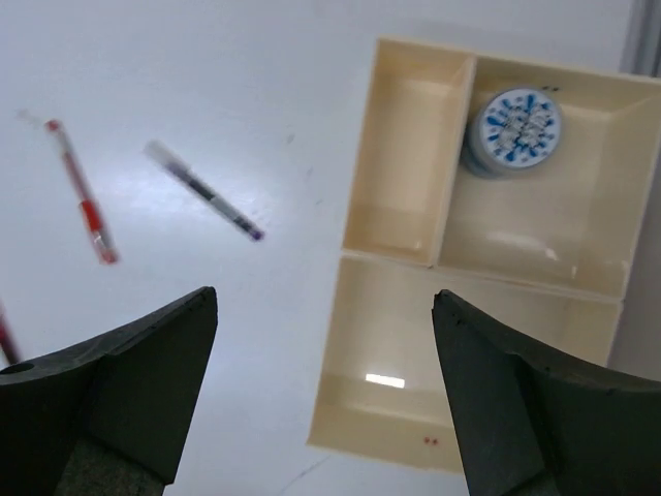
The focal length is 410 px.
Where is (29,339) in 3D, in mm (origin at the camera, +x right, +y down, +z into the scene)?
(-323, 98, 417)

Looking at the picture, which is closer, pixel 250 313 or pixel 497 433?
pixel 497 433

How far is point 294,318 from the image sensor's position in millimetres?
401

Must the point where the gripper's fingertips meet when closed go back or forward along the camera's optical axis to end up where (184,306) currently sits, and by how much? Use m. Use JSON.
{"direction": "back", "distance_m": 0.028}

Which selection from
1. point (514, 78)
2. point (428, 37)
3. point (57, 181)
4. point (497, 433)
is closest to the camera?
point (497, 433)

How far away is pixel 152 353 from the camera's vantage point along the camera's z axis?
3.90 inches

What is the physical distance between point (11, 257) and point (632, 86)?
58.0cm

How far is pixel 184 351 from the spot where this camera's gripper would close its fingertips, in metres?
0.052

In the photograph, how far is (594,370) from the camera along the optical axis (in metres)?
0.077

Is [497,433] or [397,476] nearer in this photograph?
[497,433]

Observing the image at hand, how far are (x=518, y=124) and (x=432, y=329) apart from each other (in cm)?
19.9

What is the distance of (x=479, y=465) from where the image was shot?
100 mm

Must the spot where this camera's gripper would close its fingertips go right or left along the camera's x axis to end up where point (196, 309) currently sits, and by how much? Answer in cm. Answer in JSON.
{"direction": "left", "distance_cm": 4.0}

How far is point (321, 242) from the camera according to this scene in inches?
15.48

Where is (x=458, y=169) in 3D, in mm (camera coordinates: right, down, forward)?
(111, -70, 378)

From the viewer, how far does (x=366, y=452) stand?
0.340m

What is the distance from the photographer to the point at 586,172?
37.1 centimetres

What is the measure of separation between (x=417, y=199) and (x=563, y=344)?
0.192 metres

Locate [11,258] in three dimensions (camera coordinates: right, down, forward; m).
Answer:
(-0.336, 0.014, 0.411)

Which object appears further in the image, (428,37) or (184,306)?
(428,37)

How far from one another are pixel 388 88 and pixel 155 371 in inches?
13.31

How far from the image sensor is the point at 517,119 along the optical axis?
0.302 metres

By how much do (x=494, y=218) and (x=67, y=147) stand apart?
16.57 inches

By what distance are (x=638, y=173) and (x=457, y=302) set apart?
0.928 ft

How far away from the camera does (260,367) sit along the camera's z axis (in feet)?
1.336

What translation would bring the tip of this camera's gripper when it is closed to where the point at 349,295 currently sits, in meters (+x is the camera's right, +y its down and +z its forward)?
(0.016, 0.029, 0.245)

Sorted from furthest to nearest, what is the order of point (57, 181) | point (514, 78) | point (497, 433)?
point (57, 181) → point (514, 78) → point (497, 433)
